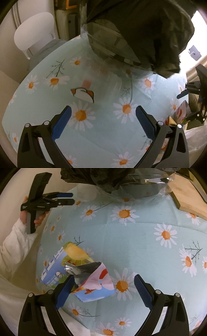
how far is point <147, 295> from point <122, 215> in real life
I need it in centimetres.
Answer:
16.3 cm
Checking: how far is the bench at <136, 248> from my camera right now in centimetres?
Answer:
14.1 cm
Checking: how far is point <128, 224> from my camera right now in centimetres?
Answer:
15.5 cm
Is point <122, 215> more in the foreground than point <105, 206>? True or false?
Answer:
true
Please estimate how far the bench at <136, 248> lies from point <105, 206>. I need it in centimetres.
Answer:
14.1 cm
